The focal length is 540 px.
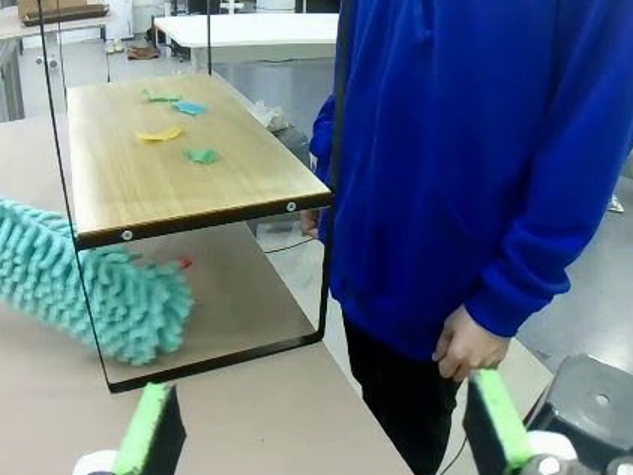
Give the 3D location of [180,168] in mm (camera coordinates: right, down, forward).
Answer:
(-117, -60, 456)

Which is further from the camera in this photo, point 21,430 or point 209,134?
point 209,134

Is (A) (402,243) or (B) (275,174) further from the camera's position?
(A) (402,243)

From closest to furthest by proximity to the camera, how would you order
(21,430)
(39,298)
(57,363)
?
(21,430) < (39,298) < (57,363)

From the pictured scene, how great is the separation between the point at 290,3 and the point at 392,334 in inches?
207.25

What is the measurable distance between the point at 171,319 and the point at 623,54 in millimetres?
444

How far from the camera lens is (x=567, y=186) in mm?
446

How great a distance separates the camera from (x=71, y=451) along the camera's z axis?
380mm

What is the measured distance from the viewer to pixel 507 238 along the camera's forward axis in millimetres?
512

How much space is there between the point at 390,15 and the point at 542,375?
144.2cm

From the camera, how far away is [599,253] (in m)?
2.327

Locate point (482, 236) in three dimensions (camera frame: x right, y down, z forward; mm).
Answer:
(169, -1, 534)

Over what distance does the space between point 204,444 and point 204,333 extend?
135mm

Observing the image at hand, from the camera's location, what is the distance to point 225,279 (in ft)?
1.955

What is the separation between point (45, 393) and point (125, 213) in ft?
0.628

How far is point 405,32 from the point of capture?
0.496 metres

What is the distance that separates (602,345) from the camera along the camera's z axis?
1.768 meters

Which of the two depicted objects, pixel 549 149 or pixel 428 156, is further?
pixel 428 156

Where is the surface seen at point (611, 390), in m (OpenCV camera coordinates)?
(0.658, 0.340, 1.050)

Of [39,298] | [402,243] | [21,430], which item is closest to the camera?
[21,430]

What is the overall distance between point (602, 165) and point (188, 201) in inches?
13.87

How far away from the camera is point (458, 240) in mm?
551

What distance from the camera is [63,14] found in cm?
212.0
